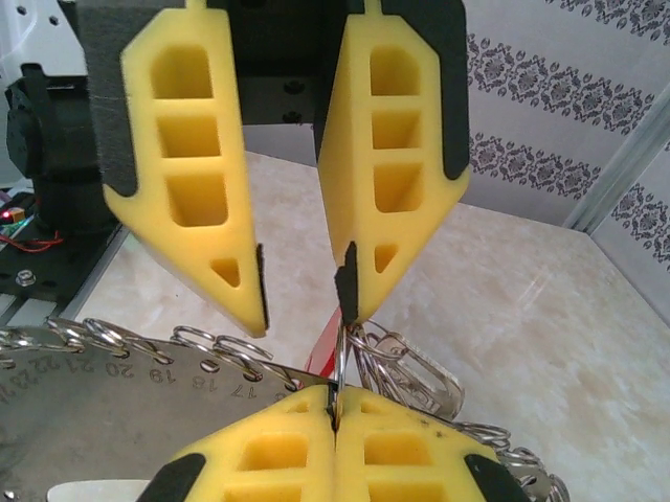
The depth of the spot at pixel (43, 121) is 29.6 cm.
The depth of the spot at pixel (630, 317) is 56.3 cm.
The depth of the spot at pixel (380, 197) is 9.3 cm.
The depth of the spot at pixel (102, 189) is 36.6 cm.
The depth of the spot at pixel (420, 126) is 8.5 cm.
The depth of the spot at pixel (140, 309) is 35.0 cm.
